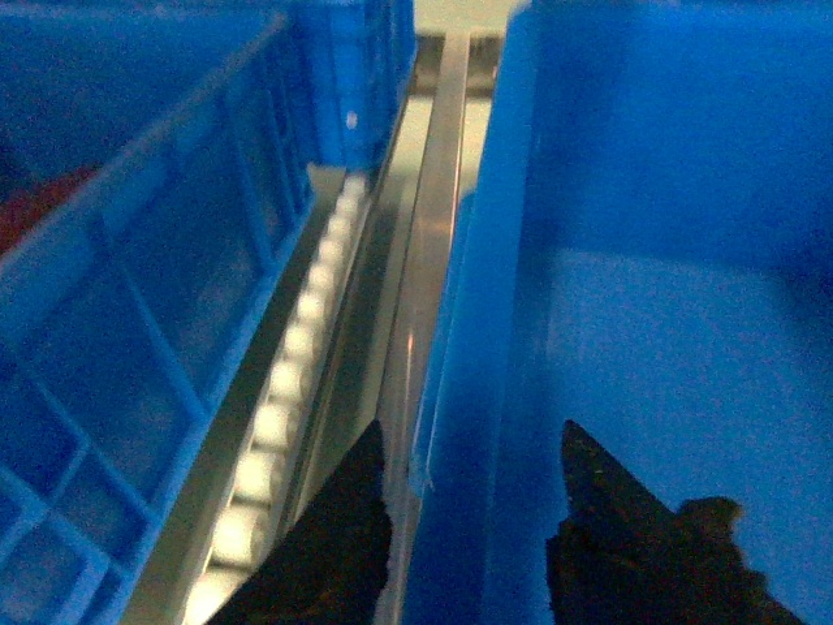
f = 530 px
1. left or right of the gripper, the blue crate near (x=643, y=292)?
Right.
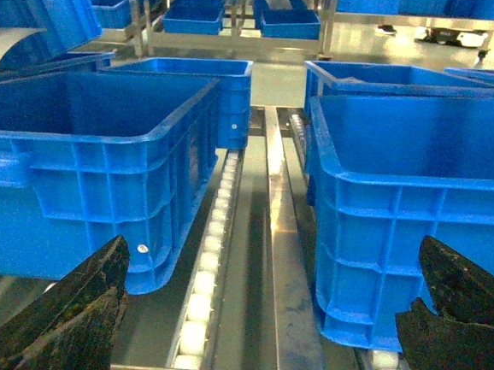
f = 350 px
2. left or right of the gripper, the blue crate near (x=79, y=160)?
Left.
